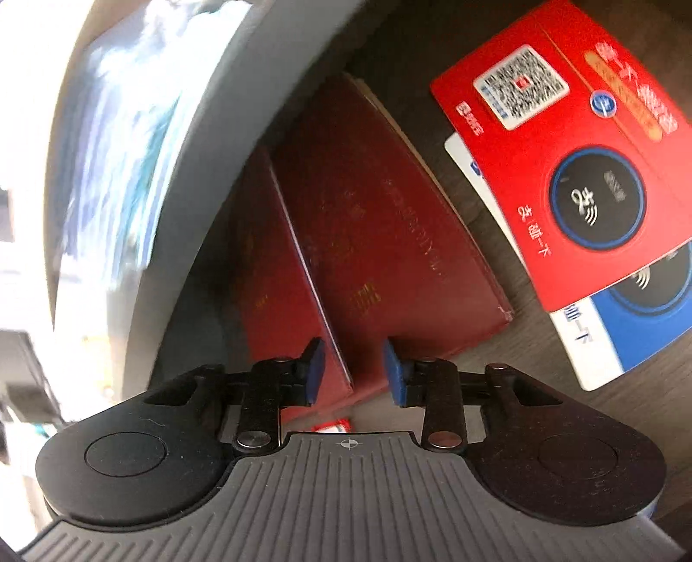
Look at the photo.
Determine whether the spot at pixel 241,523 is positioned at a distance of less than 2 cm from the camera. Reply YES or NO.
NO

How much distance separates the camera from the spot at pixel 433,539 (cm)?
3.4

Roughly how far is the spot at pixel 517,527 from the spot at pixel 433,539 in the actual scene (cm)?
1.3

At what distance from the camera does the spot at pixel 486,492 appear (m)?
0.041

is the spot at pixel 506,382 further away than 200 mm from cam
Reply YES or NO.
NO

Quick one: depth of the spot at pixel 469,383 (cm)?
9.1

